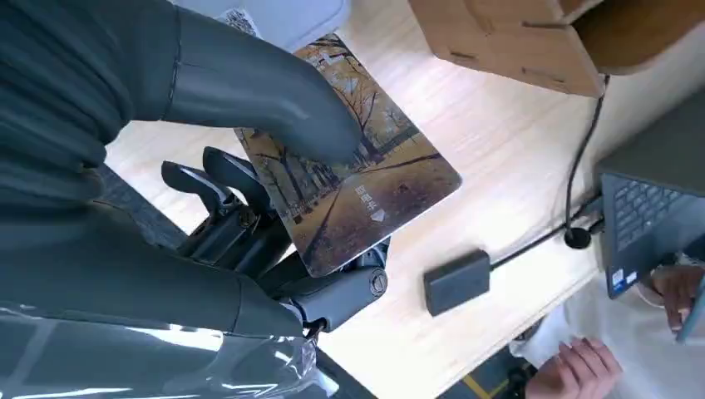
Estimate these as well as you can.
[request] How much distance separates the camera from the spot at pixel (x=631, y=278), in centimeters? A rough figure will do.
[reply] 51
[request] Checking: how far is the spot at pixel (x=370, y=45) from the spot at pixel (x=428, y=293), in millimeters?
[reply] 244
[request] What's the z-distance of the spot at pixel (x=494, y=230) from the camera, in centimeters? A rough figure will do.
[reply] 37
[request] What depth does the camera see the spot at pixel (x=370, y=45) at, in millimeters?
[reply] 238
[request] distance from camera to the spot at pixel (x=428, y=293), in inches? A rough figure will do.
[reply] 14
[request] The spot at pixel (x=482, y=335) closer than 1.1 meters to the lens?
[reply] yes
